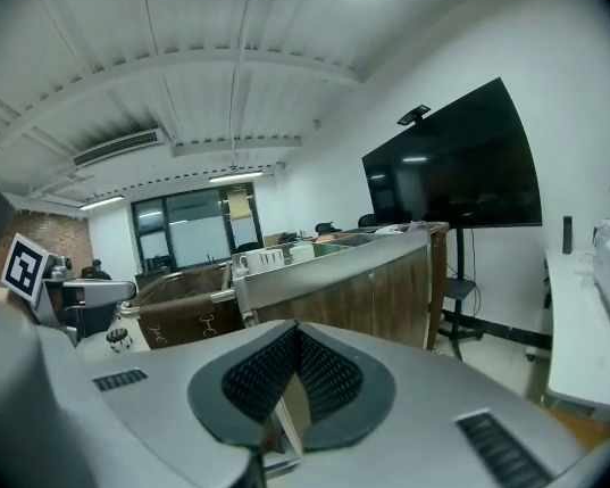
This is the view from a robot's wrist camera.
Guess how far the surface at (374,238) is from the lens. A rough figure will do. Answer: 66 cm
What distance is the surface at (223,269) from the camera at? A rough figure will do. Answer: 70 cm
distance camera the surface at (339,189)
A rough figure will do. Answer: 254 cm
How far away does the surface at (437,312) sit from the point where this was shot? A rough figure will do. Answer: 79 cm
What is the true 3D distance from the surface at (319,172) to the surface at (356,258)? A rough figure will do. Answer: 275 cm
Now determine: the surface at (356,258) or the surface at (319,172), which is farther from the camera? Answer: the surface at (319,172)
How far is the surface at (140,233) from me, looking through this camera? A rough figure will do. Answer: 322 cm
